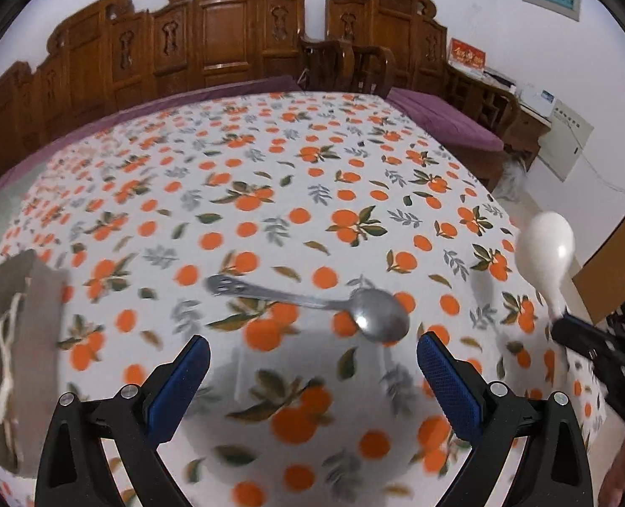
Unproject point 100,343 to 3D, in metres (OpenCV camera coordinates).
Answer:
(-0.174, 0.072, 0.149)

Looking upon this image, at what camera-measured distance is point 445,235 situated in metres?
0.254

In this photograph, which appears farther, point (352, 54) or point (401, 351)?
point (352, 54)

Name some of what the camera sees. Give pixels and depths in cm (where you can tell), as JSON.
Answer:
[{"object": "metal spoon", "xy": [378, 313], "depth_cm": 18.8}, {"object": "metal tray", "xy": [41, 306]}, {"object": "tablecloth", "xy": [314, 166], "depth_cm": 31.0}]

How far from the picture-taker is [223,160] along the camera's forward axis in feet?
1.014

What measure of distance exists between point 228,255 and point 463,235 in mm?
250

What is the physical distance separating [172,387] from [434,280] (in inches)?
8.52

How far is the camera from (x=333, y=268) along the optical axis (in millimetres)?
215

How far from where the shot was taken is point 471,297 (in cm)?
20.7

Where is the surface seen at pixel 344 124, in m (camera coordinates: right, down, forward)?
(0.055, -0.224, 0.407)

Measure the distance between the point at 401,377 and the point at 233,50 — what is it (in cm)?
124.8

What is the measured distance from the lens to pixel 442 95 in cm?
112.4

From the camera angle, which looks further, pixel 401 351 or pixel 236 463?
pixel 401 351

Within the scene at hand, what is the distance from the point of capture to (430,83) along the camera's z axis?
1087 millimetres

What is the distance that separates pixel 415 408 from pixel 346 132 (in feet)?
1.266

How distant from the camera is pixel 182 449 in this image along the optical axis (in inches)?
4.54

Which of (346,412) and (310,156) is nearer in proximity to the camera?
(346,412)

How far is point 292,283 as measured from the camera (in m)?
0.203
